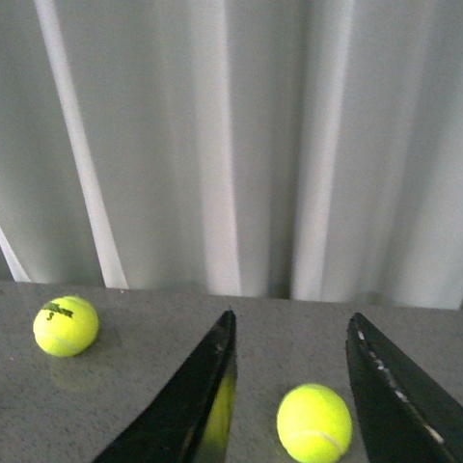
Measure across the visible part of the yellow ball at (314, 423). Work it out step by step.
True span ≈ 6.5 cm
Opposite edges: (277, 423), (351, 423)
Span in pixels = 351 - 277 = 74 px
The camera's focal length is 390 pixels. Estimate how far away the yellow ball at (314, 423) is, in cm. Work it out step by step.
Distance from the camera = focal length * true span / span in pixels = 390 * 6.5 / 74 = 34.3 cm
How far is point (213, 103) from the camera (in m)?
0.404
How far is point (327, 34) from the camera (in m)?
0.371
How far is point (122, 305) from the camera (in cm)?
53.8
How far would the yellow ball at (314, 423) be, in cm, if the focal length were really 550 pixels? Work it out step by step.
Distance from the camera = focal length * true span / span in pixels = 550 * 6.5 / 74 = 48.3 cm
